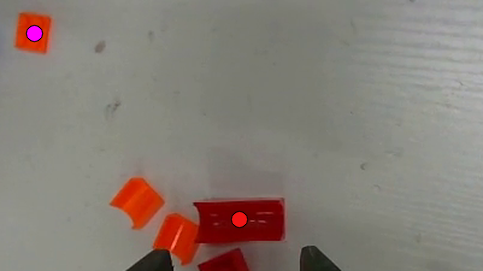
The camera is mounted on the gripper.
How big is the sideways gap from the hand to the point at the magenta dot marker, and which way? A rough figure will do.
93 mm left
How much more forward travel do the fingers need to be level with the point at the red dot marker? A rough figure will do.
30 mm
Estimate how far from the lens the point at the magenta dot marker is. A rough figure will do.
214 mm
